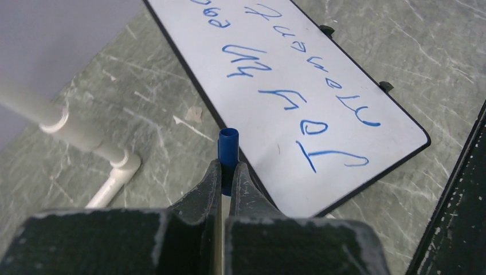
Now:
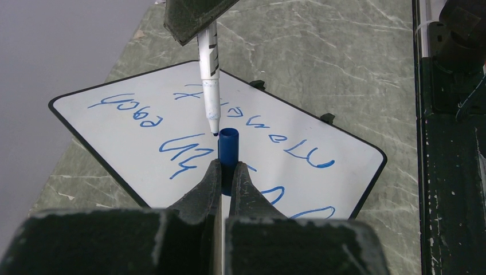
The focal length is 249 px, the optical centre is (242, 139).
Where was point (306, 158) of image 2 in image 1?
[355, 111]
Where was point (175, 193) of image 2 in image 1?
[229, 90]
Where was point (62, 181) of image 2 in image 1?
[108, 61]
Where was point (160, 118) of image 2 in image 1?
[228, 23]
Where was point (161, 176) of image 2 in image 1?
[219, 71]
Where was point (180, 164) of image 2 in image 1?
[238, 68]
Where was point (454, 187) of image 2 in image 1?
[483, 193]
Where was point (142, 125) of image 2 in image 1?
[210, 22]
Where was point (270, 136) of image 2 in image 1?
[327, 79]
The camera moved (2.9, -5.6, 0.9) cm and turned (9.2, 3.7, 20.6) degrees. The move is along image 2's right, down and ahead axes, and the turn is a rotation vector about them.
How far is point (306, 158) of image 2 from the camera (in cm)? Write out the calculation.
Same point in image 1: (355, 111)
Lens distortion: small
With the camera's turn undone = (355, 111) rotated by (-9.2, -3.7, -20.6) degrees = (325, 117)
Parallax in y = 117 − 158 = -41 px
Pixels from centre = 117 − 139 = -22 px
Depth = (focal length × move down − pixels from centre × move ahead) / parallax = (249 × (-5.6) − (-22) × 0.9) / (-41) = (-1394.4 − (-19.8)) / (-41) = -1374.6 / (-41) = 33.5 cm
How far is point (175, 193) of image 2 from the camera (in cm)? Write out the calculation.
Same point in image 1: (229, 90)
Lens distortion: small
With the camera's turn undone = (229, 90) rotated by (-9.2, -3.7, -20.6) degrees = (204, 140)
Parallax in y = 140 − 193 = -53 px
Pixels from centre = 140 − 139 = 1 px
Depth = (focal length × move down − pixels from centre × move ahead) / parallax = (249 × (-5.6) − 1 × 0.9) / (-53) = (-1394.4 − 0.9) / (-53) = -1395.3 / (-53) = 26.3 cm
